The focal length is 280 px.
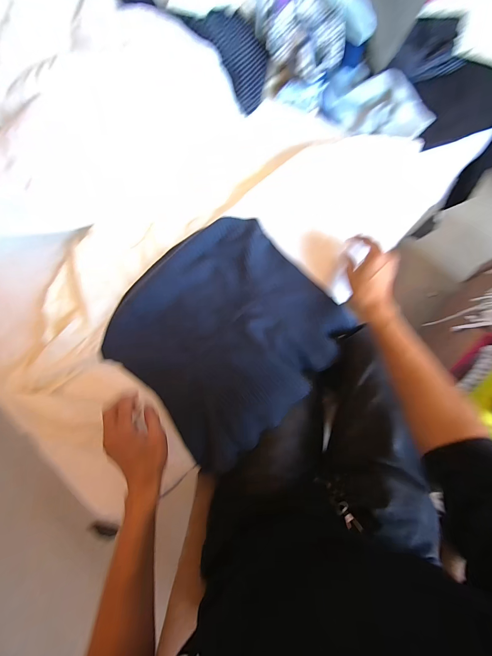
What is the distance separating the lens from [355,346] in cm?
55.0

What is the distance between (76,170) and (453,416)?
72.5cm

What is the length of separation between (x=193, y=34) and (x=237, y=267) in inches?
16.34

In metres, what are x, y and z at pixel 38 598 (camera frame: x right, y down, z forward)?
(-0.811, 1.058, 1.111)

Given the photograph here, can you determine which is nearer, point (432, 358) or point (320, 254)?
point (432, 358)

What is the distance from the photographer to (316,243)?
0.549 metres

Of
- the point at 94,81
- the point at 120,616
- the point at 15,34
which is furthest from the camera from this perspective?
the point at 15,34

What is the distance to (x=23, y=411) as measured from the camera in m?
0.510

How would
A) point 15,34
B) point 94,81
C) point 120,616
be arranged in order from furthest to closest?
1. point 15,34
2. point 94,81
3. point 120,616

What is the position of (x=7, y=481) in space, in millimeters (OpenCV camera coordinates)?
(-986, 632, 1172)

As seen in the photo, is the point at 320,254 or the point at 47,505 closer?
the point at 320,254

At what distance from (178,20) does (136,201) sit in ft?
1.040

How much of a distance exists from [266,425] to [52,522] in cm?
128.0

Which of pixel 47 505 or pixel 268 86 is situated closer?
pixel 268 86

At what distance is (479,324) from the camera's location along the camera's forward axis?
0.672m

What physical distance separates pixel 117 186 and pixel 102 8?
32.0cm

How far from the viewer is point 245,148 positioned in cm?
60.8

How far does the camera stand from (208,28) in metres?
0.513

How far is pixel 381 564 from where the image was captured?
16.02 inches

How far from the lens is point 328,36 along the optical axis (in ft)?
1.852

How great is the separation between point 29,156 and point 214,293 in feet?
1.286

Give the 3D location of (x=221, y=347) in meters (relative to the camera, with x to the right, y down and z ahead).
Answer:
(-0.046, 0.037, 0.525)

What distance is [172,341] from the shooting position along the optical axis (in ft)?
1.702
